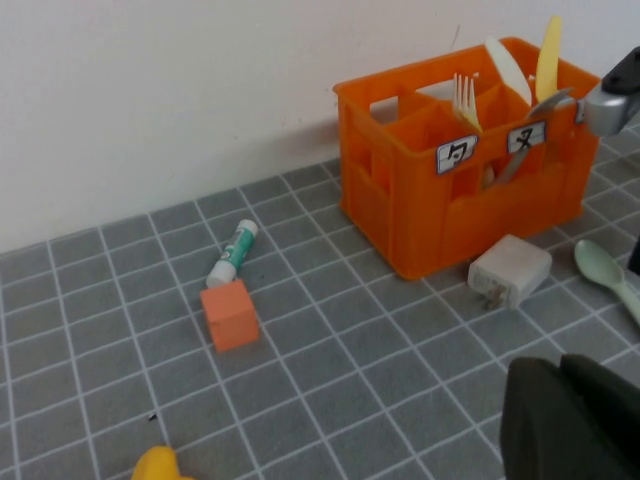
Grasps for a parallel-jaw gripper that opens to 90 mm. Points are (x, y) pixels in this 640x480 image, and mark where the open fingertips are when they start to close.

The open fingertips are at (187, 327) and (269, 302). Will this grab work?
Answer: Yes

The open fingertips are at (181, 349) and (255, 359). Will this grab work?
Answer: No

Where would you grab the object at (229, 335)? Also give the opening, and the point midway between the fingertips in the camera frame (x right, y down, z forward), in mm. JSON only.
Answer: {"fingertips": [[197, 333], [265, 311]], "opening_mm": 58, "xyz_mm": [-70, 62, 498]}

